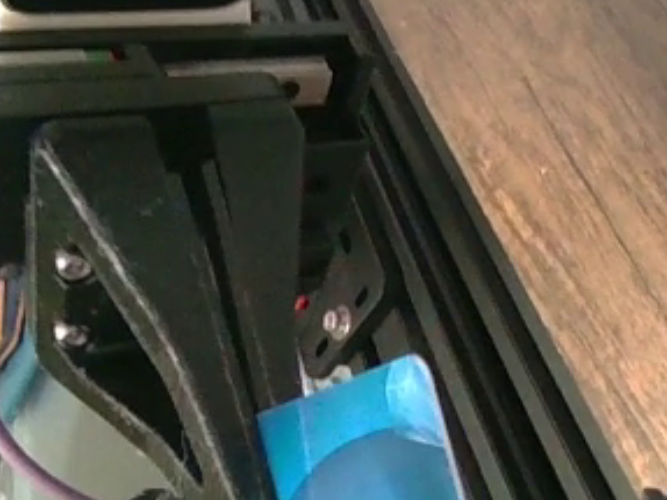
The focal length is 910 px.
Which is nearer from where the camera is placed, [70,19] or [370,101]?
[70,19]

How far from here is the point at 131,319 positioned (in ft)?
0.52

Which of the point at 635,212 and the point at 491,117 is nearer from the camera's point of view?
the point at 635,212

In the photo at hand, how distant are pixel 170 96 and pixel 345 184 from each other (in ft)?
0.20

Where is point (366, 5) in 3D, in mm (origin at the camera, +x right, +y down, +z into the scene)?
(18, -133, 489)

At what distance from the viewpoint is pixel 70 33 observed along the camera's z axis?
174 millimetres

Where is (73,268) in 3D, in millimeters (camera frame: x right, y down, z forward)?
(-49, 3, 176)

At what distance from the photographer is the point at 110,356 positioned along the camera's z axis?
7.46 inches

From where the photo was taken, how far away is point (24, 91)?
164 mm

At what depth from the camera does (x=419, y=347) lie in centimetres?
38.4

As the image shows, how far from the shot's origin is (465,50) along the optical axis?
405 millimetres

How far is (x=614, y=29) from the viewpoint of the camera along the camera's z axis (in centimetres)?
33.0

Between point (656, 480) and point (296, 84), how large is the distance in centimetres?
16.9

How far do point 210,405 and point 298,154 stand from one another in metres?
0.05

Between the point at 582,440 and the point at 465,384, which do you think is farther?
the point at 465,384

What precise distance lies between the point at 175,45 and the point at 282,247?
0.05m

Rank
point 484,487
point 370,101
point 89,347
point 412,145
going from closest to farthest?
point 89,347 < point 484,487 < point 412,145 < point 370,101

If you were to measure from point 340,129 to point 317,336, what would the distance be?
0.767 ft

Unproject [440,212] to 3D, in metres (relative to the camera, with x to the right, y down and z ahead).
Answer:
(0.047, -0.016, 0.396)

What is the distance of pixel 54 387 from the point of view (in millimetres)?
763

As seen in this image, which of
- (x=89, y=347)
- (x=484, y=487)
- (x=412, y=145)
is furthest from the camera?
(x=412, y=145)

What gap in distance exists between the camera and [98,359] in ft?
0.62

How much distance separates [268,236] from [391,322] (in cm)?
24.2
